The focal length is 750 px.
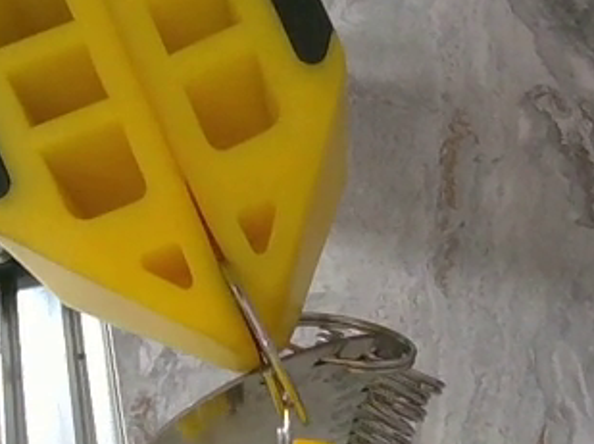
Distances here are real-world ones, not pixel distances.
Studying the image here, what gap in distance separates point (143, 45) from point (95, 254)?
1.04 inches

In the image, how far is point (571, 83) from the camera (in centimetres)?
46.4

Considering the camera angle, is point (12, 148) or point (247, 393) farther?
point (247, 393)

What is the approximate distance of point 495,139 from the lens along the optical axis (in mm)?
437

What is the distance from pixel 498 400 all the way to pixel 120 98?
302 mm

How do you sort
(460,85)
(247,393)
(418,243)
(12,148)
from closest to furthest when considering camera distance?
(12,148) < (247,393) < (418,243) < (460,85)

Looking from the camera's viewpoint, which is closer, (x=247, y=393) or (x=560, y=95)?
(x=247, y=393)

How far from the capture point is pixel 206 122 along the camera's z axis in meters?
0.097

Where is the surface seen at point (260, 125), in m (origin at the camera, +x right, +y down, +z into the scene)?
(-0.005, -0.013, 0.102)

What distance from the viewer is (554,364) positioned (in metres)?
0.364

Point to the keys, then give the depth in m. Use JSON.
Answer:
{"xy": [268, 358], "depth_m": 0.094}

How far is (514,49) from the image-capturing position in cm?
47.8

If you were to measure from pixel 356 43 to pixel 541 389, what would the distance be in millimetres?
237

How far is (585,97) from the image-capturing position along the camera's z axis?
0.459 metres

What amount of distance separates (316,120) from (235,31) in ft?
0.049

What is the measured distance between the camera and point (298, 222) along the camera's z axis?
9.3 cm

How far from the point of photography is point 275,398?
102 mm

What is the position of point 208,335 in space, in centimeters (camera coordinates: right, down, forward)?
(-1.1, 1.4, 9.1)
